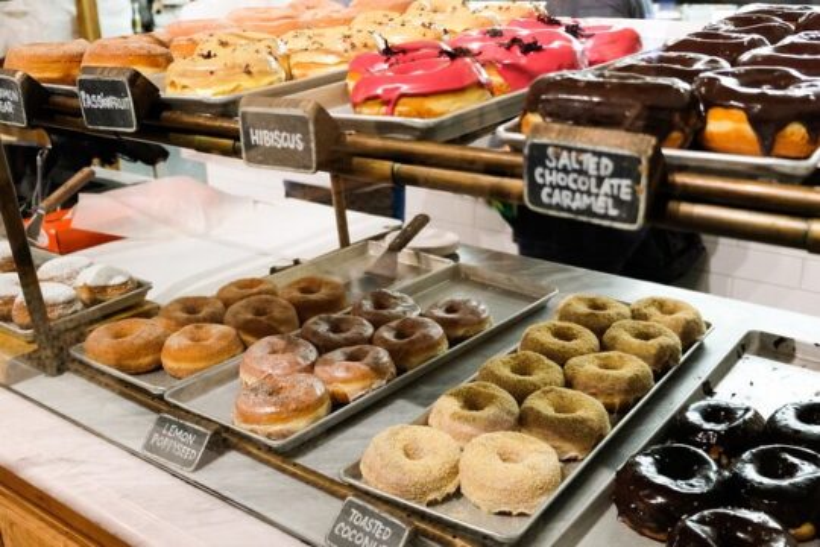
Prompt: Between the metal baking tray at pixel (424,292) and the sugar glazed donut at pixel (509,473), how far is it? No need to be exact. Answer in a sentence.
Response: The sugar glazed donut at pixel (509,473) and the metal baking tray at pixel (424,292) sit about 49 cm from each other.

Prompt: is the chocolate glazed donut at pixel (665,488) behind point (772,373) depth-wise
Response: no

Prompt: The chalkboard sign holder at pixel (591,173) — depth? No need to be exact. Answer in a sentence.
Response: From where the picture was taken, the chalkboard sign holder at pixel (591,173) is about 89 cm away.

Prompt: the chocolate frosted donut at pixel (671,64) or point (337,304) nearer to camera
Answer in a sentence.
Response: Of the chocolate frosted donut at pixel (671,64) and point (337,304), the lower depth value goes to the chocolate frosted donut at pixel (671,64).

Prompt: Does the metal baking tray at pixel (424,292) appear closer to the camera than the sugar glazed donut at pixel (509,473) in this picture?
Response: no

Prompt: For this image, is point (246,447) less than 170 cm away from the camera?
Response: yes

